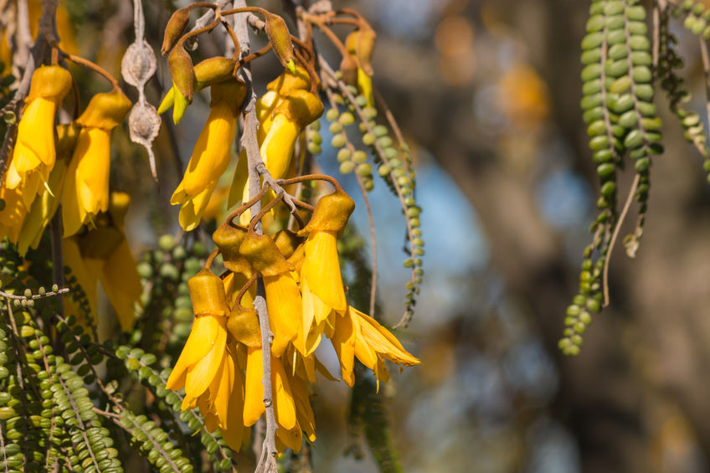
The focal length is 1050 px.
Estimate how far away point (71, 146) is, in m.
0.302
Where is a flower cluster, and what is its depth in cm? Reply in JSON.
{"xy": [292, 326], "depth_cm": 25.4}
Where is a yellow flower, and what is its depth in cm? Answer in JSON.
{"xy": [323, 263], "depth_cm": 25.7}
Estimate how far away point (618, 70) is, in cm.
32.1
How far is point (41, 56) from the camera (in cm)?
31.6
